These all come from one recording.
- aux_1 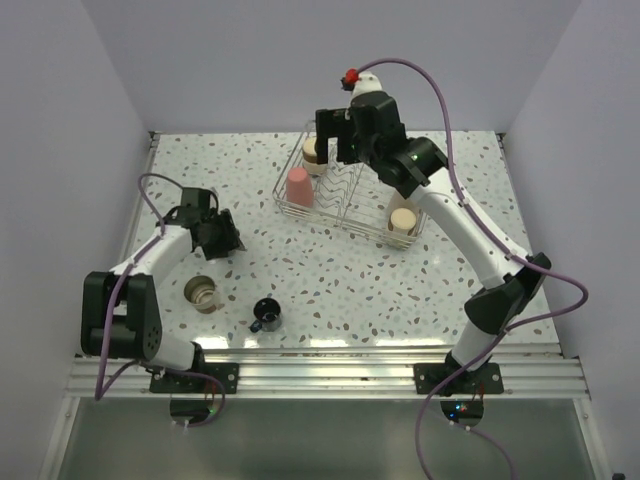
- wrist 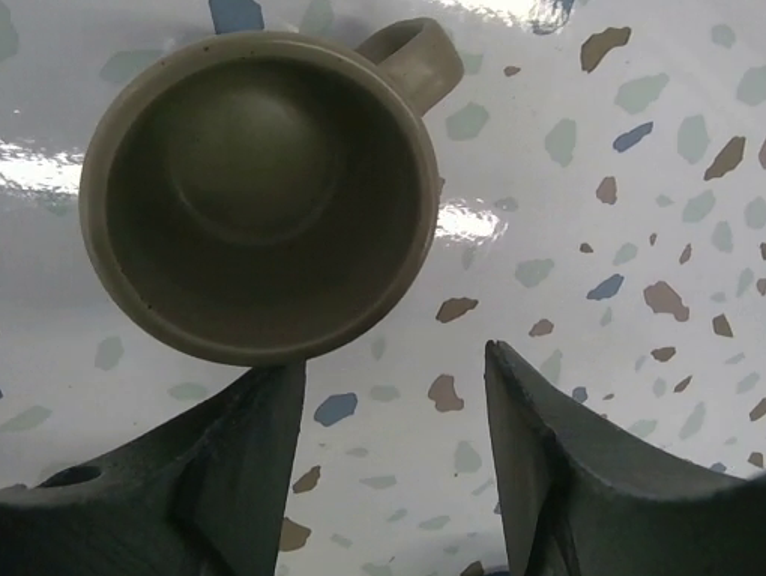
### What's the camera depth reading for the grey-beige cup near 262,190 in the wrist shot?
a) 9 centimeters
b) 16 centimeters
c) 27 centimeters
b

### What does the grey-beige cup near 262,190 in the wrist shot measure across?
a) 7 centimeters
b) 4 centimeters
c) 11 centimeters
a

